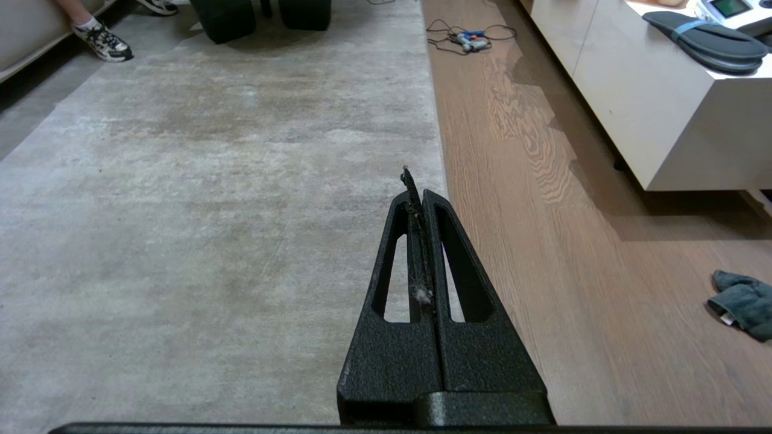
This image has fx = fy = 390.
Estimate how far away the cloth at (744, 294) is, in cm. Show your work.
True span ≈ 11.7 cm
Edge pixels: (737, 328), (748, 276)
Span in the image = √((748 - 737)² + (328 - 276)²) = 53 px
Distance = focal length × true span / span in the image = 390 × 11.7 / 53 = 86.1 cm
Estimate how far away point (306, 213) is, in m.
1.08
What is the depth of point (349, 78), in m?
1.59
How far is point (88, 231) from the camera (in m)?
1.05
